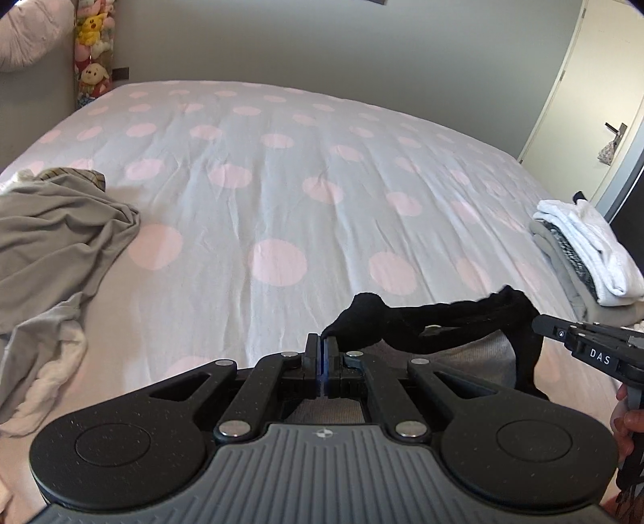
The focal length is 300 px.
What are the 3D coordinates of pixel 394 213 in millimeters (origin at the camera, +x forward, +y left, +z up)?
(482, -117, 89)

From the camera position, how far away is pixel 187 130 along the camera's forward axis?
53.0cm

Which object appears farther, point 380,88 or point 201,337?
point 380,88

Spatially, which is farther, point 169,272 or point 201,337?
point 169,272

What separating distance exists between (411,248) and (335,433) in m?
0.40

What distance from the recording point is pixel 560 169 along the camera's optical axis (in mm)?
1627

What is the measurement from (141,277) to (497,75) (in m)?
2.34

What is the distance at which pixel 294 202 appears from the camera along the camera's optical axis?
43.2cm

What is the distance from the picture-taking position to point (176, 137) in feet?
1.64

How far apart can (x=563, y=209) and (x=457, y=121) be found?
165.1cm

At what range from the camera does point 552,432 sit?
46mm

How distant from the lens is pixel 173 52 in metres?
1.30

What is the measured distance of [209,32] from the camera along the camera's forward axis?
4.114ft

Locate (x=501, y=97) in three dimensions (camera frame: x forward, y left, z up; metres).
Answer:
(1.659, -1.306, 1.246)

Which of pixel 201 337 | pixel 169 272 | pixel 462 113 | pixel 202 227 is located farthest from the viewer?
pixel 462 113

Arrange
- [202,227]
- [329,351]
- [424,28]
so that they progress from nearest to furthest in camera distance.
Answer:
1. [329,351]
2. [202,227]
3. [424,28]

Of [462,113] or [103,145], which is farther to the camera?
[462,113]

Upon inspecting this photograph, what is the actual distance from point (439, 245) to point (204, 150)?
1.437 ft

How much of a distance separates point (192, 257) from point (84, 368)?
0.568ft

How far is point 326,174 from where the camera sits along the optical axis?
1.692 feet

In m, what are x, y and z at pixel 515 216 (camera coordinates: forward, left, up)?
(0.630, -0.476, 0.127)

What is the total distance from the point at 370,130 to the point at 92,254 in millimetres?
733

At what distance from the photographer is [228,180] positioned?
431 mm
